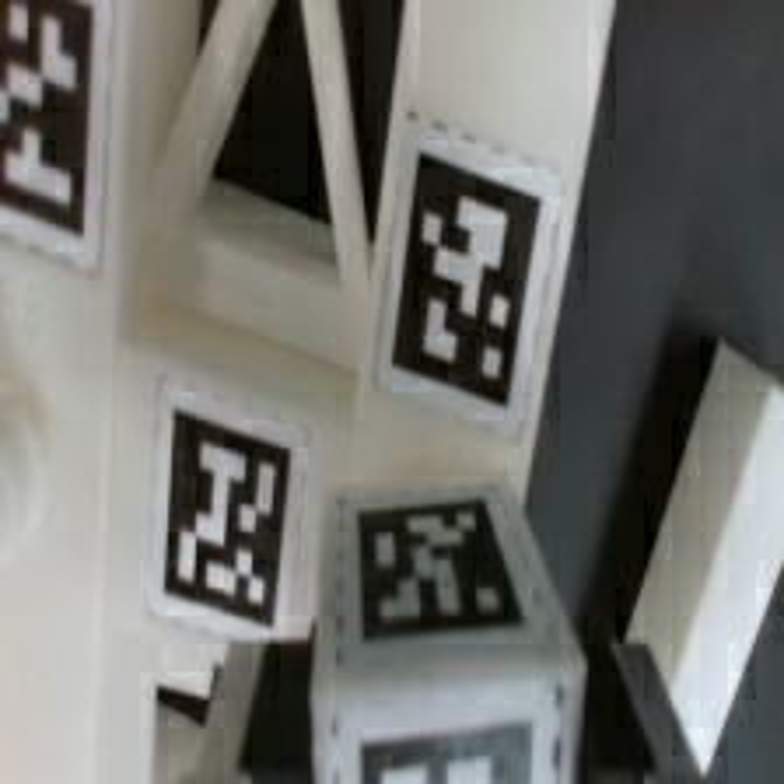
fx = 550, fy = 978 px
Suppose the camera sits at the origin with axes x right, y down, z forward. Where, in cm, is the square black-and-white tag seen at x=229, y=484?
-2.9, 1.0, 9.5
